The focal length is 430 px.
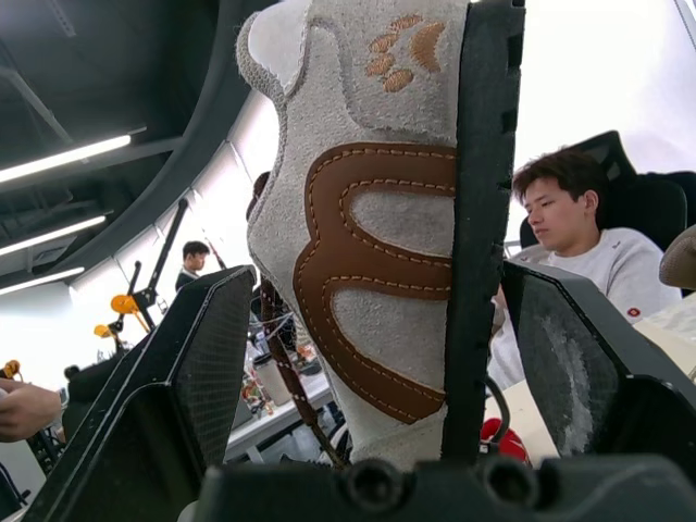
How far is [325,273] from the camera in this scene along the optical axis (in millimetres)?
97

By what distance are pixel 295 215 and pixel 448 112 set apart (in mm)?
42

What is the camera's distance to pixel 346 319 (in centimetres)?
9.7

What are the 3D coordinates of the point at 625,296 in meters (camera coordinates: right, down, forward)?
(0.549, 0.072, 0.836)

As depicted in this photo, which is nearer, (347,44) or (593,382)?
(593,382)

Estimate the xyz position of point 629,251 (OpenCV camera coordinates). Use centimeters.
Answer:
(56.0, -1.7, 84.3)

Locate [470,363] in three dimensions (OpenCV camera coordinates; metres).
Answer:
(0.026, 0.023, 0.094)

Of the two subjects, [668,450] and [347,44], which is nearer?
[668,450]

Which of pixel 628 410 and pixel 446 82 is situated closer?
pixel 628 410

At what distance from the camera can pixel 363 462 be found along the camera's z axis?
2.04 inches

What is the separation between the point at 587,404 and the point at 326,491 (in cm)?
4.6

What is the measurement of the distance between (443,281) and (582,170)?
102.2 centimetres

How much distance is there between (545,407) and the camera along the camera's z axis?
0.082m

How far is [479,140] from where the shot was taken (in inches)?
3.43

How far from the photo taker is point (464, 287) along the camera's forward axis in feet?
0.297

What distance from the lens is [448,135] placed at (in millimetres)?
91

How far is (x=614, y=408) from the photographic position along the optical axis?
6.2 centimetres

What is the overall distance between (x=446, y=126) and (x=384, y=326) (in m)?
0.046

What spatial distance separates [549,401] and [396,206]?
51 millimetres

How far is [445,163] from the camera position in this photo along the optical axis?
0.303ft

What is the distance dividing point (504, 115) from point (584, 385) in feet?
0.174
